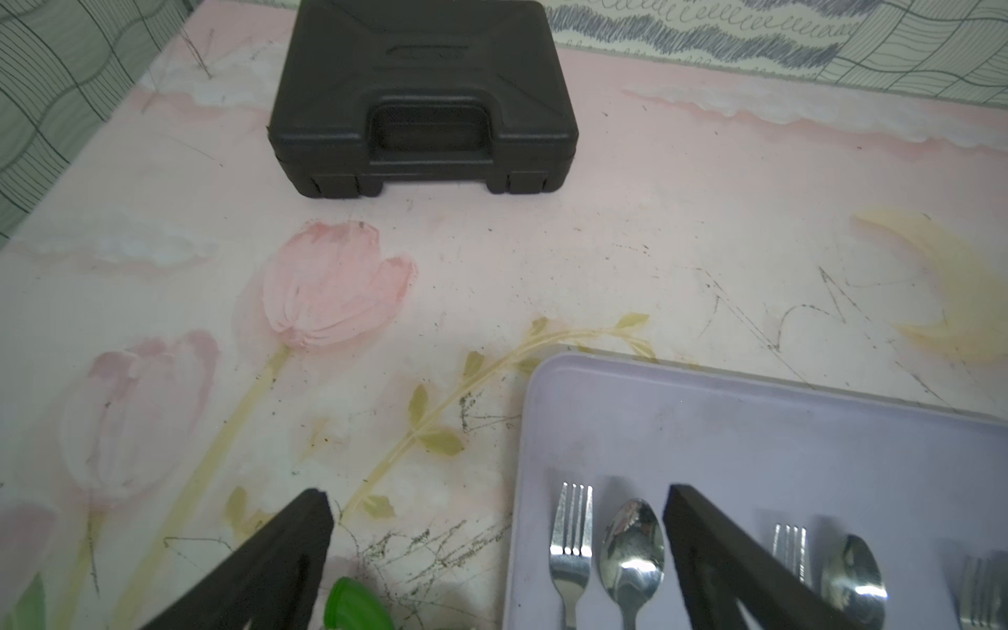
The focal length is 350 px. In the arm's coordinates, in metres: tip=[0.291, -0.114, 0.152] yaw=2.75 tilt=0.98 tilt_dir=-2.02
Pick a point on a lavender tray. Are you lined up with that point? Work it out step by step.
Lavender tray: pixel (763, 437)
Going straight down, the gripper lands at: (481, 513)
Error right in the picture ≈ 0.194 m
Error up in the picture ≈ 0.042 m
Picture right, in the arm's axes = (cos(yaw), sin(yaw)) = (cos(2.75), sin(2.75)) = (-0.924, 0.382)
Picture up, in the arm's axes = (-sin(yaw), cos(yaw)) = (-0.382, -0.924)
Move = error right · picture right + error up · picture up = 0.194 · (-0.924, 0.382) + 0.042 · (-0.382, -0.924) = (-0.195, 0.035) m
Goal = tip + move = (0.291, -0.114) + (-0.195, 0.035) = (0.096, -0.079) m
Length of the move = √((-0.195)² + 0.035²) = 0.198 m
Lined up (within 0.02 m)? 0.198 ≥ 0.02, so no
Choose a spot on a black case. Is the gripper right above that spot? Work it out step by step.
Black case: pixel (423, 92)
Going straight down, the gripper lands at: (481, 513)
Error right in the picture ≈ -0.054 m
Error up in the picture ≈ 0.271 m
Picture right, in the arm's axes = (cos(yaw), sin(yaw)) = (cos(2.75), sin(2.75)) = (-0.924, 0.382)
Picture up, in the arm's axes = (-sin(yaw), cos(yaw)) = (-0.382, -0.924)
Move = error right · picture right + error up · picture up = -0.054 · (-0.924, 0.382) + 0.271 · (-0.382, -0.924) = (-0.054, -0.271) m
Goal = tip + move = (0.291, -0.114) + (-0.054, -0.271) = (0.237, -0.385) m
Length of the move = √((-0.054)² + (-0.271)²) = 0.276 m
Lined up (within 0.02 m)? 0.276 ≥ 0.02, so no
